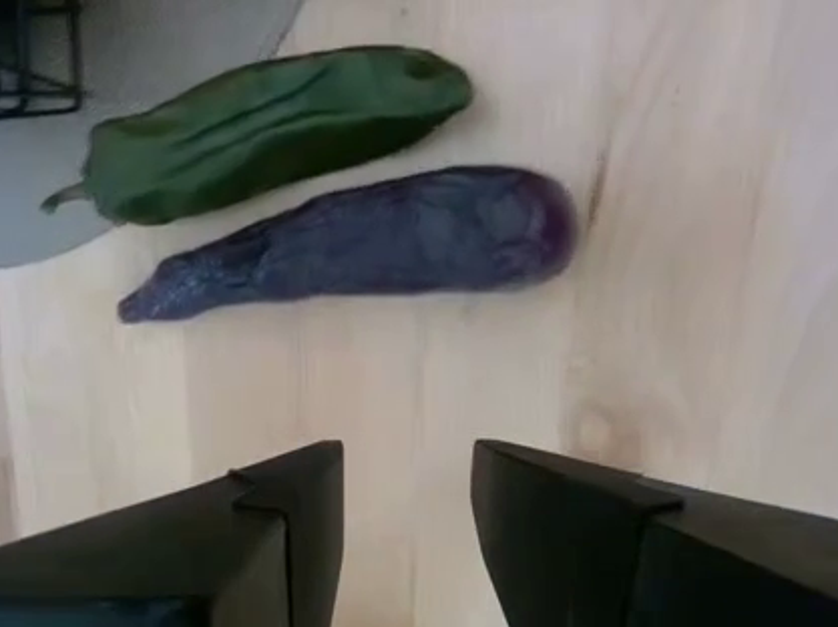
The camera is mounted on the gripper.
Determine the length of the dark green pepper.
12.1 centimeters
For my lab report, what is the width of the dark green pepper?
3.5 centimeters
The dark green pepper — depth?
18.4 centimeters
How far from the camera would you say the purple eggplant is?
17.8 centimeters
